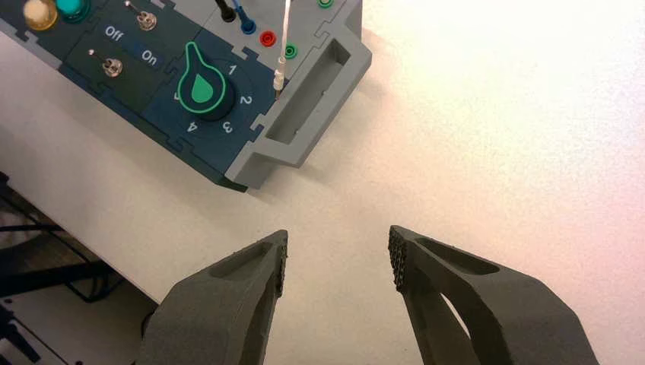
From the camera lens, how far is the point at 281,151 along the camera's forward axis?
10.85 inches

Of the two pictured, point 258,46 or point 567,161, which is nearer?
point 258,46

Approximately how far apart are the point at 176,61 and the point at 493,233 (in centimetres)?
35.2

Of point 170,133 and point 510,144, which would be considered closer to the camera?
point 170,133

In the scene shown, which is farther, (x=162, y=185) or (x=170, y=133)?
(x=162, y=185)

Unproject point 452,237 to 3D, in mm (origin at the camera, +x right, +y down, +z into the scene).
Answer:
(140, 55, 333)

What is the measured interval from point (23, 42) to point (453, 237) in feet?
1.55

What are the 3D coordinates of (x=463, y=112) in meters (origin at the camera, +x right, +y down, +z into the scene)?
(0.158, -0.077, 0.348)

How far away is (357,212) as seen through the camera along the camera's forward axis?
34.7 centimetres

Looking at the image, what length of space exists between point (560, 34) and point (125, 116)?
17.85 inches

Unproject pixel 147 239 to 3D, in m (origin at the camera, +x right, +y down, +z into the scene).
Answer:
(-0.196, 0.064, 0.371)

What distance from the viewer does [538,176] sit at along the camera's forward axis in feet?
1.09

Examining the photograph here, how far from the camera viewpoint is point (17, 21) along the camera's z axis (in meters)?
0.32

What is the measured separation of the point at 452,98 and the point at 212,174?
26.3cm

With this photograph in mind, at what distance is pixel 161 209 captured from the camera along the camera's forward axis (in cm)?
37.3

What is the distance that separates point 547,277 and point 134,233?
1.463 ft

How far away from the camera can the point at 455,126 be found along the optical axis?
34.7cm

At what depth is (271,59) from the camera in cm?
28.6

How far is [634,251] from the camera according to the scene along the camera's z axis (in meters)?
0.31

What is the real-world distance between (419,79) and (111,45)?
314 mm

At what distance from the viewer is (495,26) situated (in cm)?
35.5
